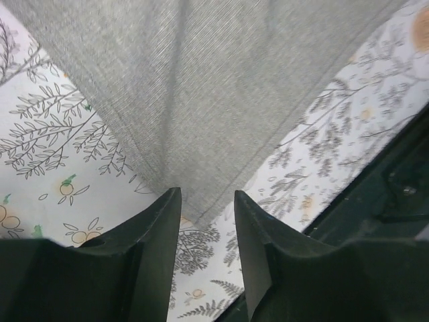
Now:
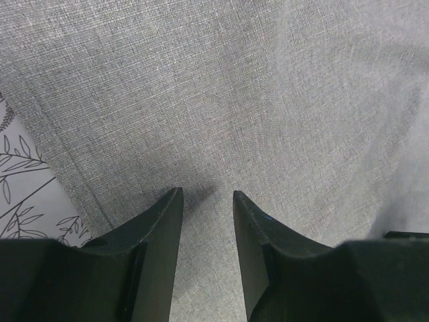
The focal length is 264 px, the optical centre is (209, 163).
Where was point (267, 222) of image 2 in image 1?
on the gripper
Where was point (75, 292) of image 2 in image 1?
on the gripper
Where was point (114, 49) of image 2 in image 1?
out of view
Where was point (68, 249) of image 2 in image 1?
on the gripper
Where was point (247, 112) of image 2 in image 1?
out of view
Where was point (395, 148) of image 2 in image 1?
out of view
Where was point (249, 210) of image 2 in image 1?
on the gripper
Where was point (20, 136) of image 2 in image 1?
out of view
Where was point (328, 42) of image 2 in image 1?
out of view
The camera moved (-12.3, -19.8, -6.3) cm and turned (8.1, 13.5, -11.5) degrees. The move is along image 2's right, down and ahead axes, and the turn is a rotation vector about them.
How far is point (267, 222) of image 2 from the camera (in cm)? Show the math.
In image 1: it moves with the camera, so can't triangulate
Estimated depth ≈ 9.3 cm
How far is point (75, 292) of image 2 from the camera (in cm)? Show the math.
In image 1: it moves with the camera, so can't triangulate
Estimated depth ≈ 4.1 cm
